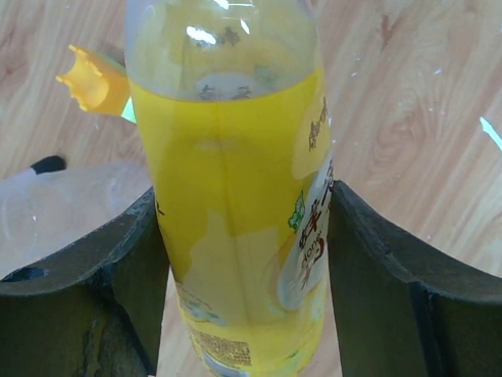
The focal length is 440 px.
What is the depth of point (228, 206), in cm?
10.1
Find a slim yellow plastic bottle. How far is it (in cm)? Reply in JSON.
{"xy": [222, 57], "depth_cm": 8.6}
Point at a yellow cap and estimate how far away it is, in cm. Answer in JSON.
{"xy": [94, 80], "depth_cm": 33.7}
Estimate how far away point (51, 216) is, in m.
0.282
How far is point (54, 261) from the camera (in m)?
0.082
